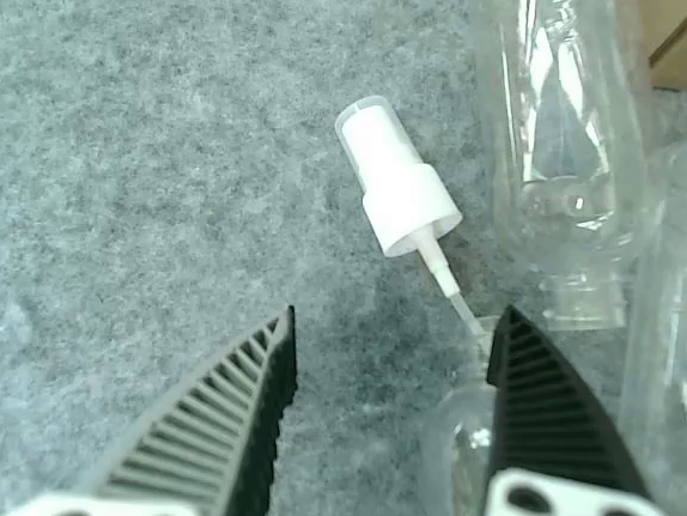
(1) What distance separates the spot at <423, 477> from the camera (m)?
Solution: 0.14 meters.
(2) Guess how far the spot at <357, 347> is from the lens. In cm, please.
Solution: 15 centimeters from the camera.
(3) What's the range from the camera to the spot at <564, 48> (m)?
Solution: 0.15 meters, roughly.
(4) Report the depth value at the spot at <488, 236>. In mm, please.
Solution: 156 millimeters.
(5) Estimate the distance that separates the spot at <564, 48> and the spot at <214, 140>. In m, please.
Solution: Somewhere around 0.10 meters.
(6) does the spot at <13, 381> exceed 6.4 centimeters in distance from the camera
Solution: yes
